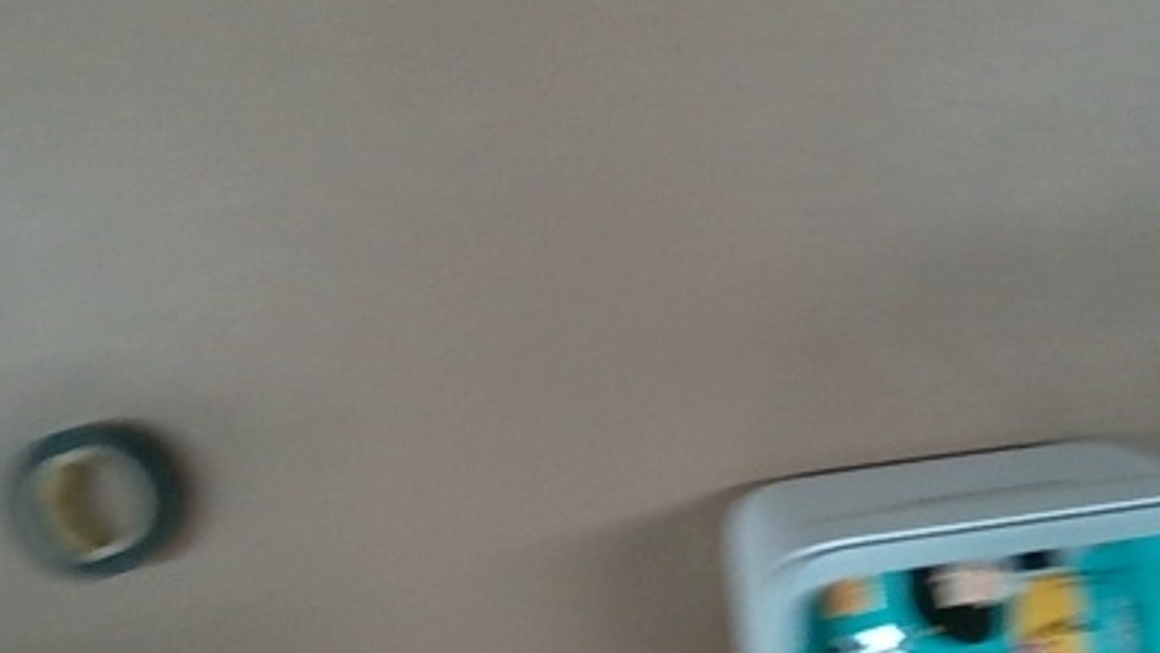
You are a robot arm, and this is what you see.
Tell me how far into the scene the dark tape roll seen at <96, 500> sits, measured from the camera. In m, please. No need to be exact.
0.41 m
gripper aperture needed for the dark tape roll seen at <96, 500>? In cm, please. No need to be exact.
7 cm
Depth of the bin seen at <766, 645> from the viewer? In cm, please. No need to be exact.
30 cm
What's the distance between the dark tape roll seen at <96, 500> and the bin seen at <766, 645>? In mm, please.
254 mm
